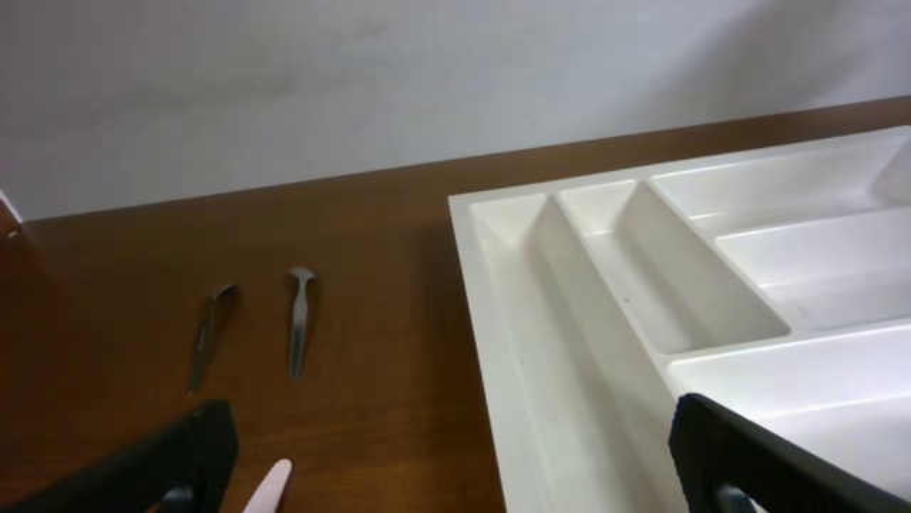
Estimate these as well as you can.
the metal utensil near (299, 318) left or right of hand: Left.
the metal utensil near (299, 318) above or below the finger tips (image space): Above.
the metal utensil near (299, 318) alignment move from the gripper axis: 0.128 metres to the left and 0.137 metres down.
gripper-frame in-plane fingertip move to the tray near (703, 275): 0.180 metres to the right and 0.087 metres down.
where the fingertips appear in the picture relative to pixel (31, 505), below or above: Above.
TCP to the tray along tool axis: 0.225 metres.
